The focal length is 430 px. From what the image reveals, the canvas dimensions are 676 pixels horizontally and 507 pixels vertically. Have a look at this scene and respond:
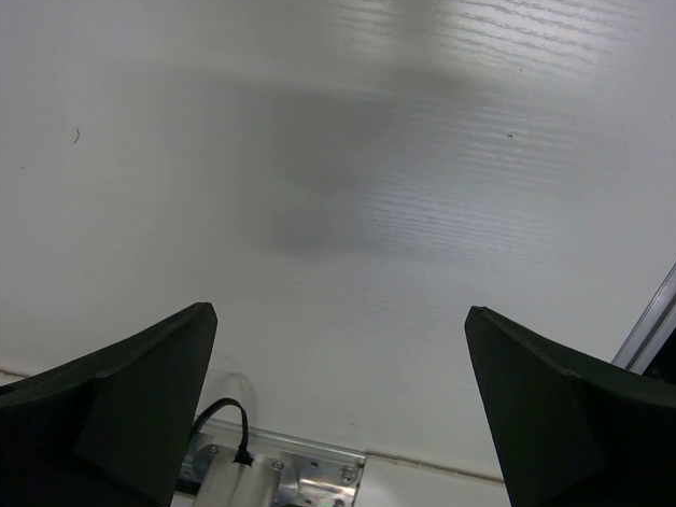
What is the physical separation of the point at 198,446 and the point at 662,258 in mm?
369

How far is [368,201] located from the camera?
0.25 meters

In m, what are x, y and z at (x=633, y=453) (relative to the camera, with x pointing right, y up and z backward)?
(0.046, -0.031, -0.064)

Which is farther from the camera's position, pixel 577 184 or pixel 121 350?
pixel 577 184

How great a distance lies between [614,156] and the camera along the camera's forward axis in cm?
21.5

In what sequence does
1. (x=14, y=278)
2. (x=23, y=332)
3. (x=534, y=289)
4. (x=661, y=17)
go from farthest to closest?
(x=23, y=332), (x=14, y=278), (x=534, y=289), (x=661, y=17)

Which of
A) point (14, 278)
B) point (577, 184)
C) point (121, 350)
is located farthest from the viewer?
point (14, 278)

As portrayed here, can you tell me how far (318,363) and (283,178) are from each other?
14.5 cm

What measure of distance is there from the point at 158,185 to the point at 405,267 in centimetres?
16.2

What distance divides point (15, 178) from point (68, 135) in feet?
0.19

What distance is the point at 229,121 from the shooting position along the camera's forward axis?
0.781ft

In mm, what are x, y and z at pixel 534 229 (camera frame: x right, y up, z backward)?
(113, 14, -241)

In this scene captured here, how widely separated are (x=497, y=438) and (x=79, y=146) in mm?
276

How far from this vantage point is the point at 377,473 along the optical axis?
362mm

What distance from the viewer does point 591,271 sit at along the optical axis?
0.25 metres

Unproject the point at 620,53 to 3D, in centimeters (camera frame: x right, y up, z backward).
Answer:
(13.1, 9.3, -19.3)

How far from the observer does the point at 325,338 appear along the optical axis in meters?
0.31

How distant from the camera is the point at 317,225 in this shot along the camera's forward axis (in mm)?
262

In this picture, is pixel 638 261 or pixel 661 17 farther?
pixel 638 261

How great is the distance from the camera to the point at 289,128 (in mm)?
235

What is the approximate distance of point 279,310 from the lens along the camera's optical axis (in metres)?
0.30

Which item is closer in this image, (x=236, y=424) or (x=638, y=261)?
(x=638, y=261)

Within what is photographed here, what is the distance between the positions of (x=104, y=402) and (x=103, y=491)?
0.69 inches
